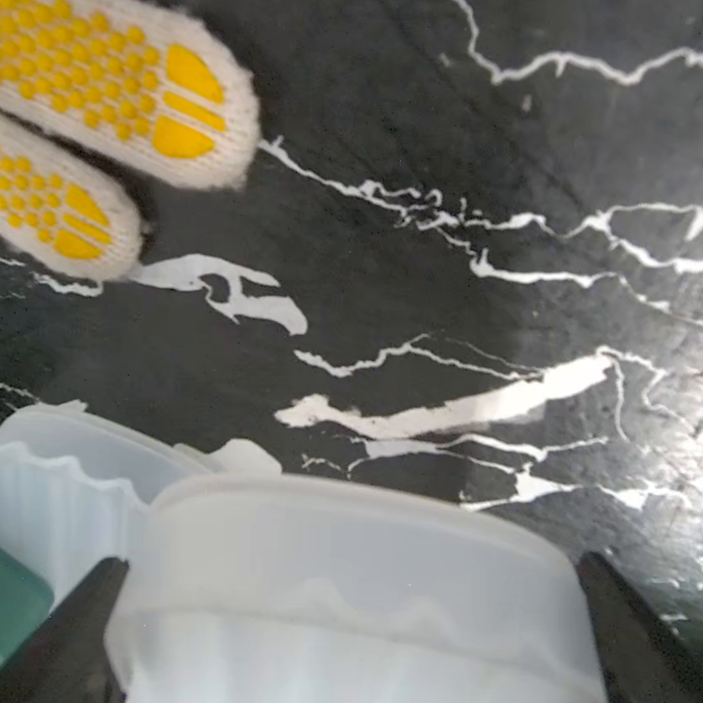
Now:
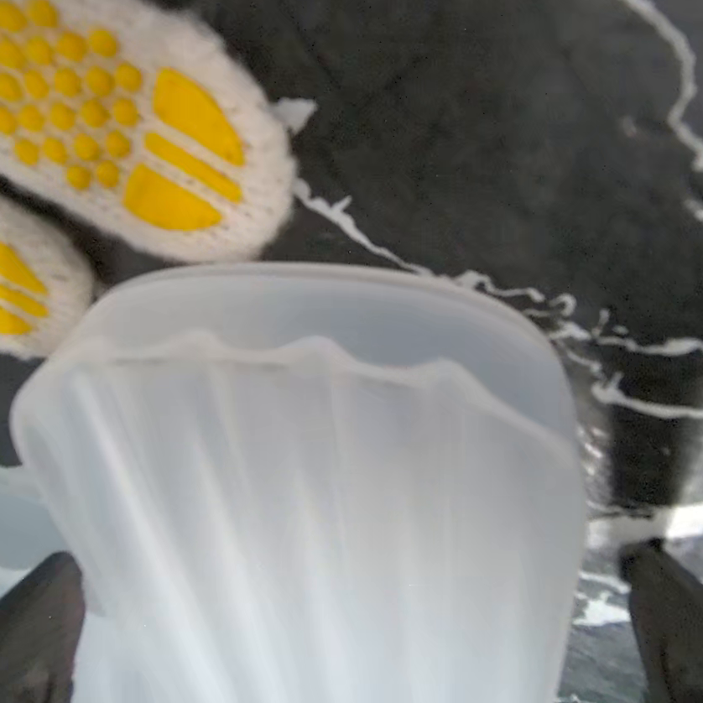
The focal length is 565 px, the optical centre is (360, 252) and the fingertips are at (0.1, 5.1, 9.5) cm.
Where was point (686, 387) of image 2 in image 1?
[534, 254]
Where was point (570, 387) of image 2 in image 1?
[455, 269]
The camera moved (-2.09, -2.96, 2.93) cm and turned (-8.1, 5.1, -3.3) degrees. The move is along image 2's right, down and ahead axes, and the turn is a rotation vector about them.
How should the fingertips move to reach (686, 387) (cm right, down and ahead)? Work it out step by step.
Match in image 1: (534, 254)
Lens distortion: small
Without the rotation = (534, 254) rotated by (8.1, -5.1, 3.3) degrees = (483, 183)
Parallax in y = 183 - 387 = -204 px
Pixels from centre = 183 - 252 = -69 px
Depth = (focal length · move down - pixels from centre · move ahead) / parallax = (565 · (-2.96) - (-69) · 2.93) / (-204) = (-1672.4 - (-202.17)) / (-204) = -1470.23 / (-204) = 7.2 cm
Right of the camera = (x - centre x) · depth / focal length = (686 - 360) · 7.2 / 565 = 4.2 cm
Down from the camera = (y - centre y) · depth / focal length = (387 - 252) · 7.2 / 565 = 1.7 cm
From the fingertips = (right, down, depth) - fingertips = (4.2, 1.7, 7.2) - (0.1, 5.1, 9.5) = (4.1, -3.4, -2.3) cm
If I closed now, would that point be between the fingertips? no
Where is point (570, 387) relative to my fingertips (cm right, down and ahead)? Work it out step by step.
Match in image 1: (455, 269)
Lens distortion: small
Without the rotation = (455, 269) rotated by (8.1, -5.1, 3.3) degrees = (405, 193)
Parallax in y = 193 - 387 = -194 px
Pixels from centre = 193 - 252 = -59 px
Depth = (focal length · move down - pixels from centre · move ahead) / parallax = (565 · (-2.96) - (-59) · 2.93) / (-194) = (-1672.4 - (-172.87)) / (-194) = -1499.53 / (-194) = 7.7 cm
Right of the camera = (x - centre x) · depth / focal length = (570 - 360) · 7.7 / 565 = 2.9 cm
Down from the camera = (y - centre y) · depth / focal length = (387 - 252) · 7.7 / 565 = 1.8 cm
From the fingertips = (right, down, depth) - fingertips = (2.9, 1.8, 7.7) - (0.1, 5.1, 9.5) = (2.8, -3.3, -1.8) cm
If I closed now, would that point be between the fingertips? no
